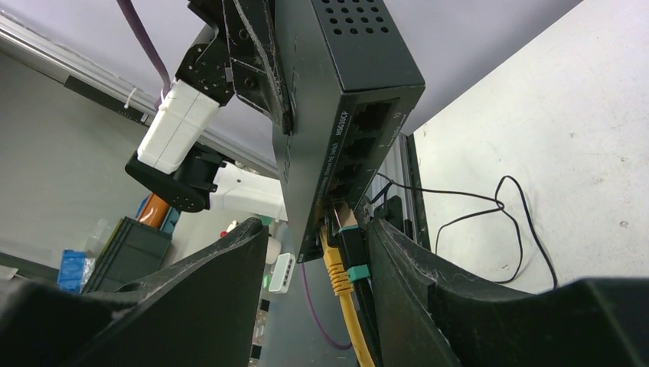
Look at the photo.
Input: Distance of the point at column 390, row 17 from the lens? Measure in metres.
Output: 0.103 m
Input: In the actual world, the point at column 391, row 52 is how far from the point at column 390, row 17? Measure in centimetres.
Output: 1.6 cm
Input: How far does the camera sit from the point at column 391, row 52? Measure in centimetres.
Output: 9.6 cm
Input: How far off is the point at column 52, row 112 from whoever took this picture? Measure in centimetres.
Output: 237.8 cm
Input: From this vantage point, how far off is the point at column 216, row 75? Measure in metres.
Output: 0.331 m
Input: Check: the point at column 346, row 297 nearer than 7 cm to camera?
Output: no
